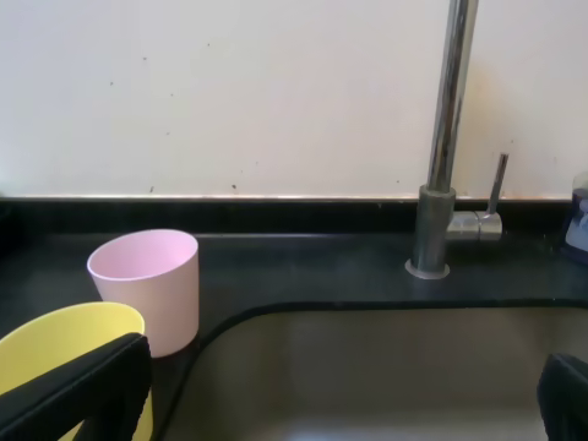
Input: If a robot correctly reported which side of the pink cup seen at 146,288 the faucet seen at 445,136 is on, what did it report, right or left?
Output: Right.
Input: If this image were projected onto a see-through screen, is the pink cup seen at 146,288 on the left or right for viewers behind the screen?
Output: Right.
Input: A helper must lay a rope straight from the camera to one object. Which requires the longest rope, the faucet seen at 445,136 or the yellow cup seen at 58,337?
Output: The faucet.
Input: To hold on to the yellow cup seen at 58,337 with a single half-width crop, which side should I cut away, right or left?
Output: Right.
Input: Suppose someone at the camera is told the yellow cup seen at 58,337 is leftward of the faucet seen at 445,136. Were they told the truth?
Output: Yes.
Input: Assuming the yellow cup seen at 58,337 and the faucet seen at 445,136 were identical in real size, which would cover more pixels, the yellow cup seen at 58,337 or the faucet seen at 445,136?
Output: The yellow cup.
